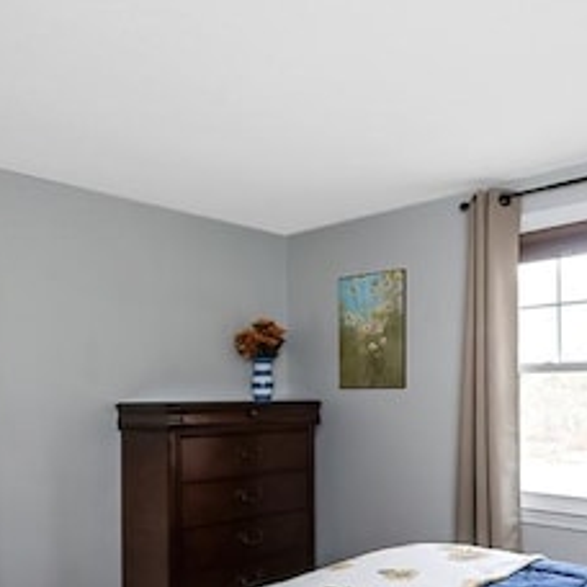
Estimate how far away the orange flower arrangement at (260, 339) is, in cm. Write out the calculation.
Edges: (233, 339), (286, 339)
Actual span ≈ 31.1 cm
Span in the image = 286 - 233 = 53 px
Focal length ≈ 680 px
Depth = focal length * actual span / span in the image = 680 * 31.1 / 53 = 399.0 cm
